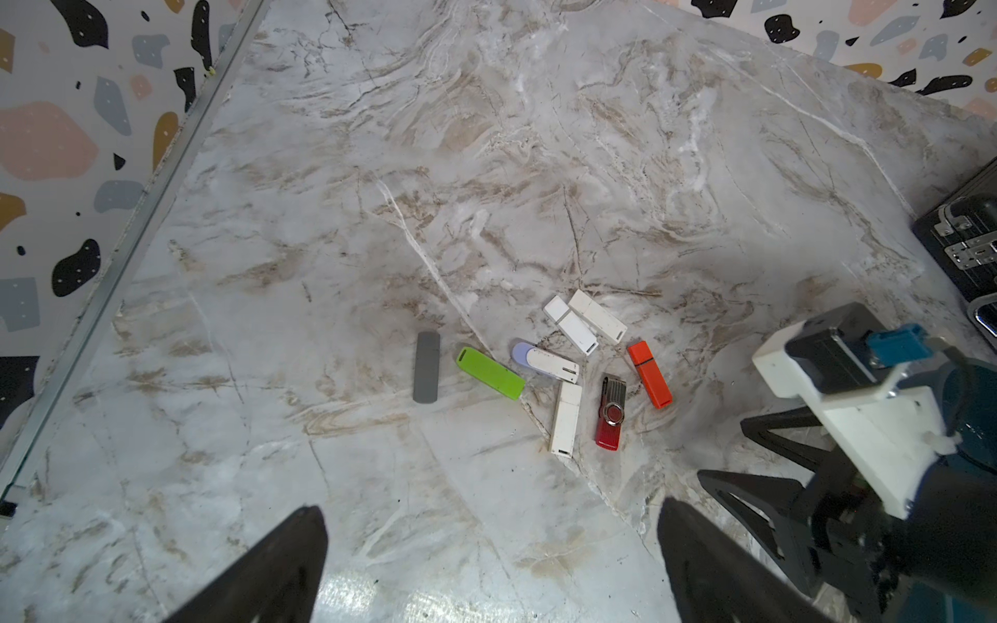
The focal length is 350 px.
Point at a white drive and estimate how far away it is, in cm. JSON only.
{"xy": [590, 310], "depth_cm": 31.0}
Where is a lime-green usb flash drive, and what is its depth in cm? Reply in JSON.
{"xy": [475, 364], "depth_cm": 28.1}
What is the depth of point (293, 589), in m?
0.082
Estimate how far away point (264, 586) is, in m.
0.072
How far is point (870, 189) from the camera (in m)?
0.409
